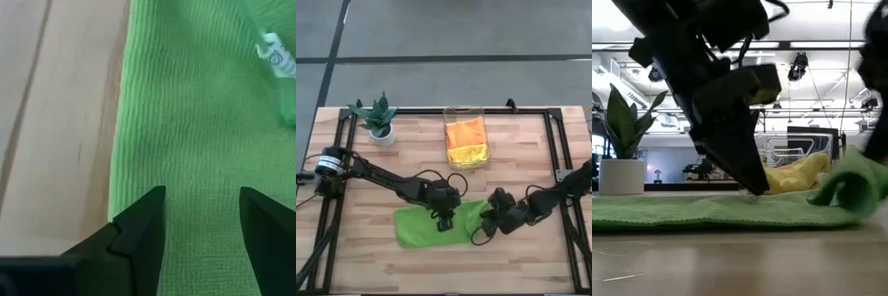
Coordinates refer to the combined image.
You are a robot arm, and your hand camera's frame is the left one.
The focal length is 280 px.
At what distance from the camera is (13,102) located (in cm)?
13.0

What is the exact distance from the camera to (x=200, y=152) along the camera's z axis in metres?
0.120

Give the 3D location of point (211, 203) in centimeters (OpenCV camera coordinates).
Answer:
(2.7, 2.3, 11.6)

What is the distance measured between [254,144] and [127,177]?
0.186 feet

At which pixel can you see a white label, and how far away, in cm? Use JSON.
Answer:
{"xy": [280, 60], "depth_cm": 12.2}

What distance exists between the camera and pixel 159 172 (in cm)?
11.7

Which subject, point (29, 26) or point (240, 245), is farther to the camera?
point (29, 26)

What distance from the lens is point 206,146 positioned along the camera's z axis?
0.395ft

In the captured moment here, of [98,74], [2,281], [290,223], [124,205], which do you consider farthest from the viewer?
[98,74]

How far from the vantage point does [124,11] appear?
5.51 inches

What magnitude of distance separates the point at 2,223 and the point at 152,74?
0.087m

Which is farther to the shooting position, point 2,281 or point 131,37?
point 131,37

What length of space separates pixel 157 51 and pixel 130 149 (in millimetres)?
45

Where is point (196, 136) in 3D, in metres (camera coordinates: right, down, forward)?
(0.021, -0.005, 0.121)

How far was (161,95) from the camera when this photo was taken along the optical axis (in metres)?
0.121

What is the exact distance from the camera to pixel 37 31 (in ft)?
0.449

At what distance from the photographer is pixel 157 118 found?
0.392 feet

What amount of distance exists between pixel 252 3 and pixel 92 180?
0.348 ft
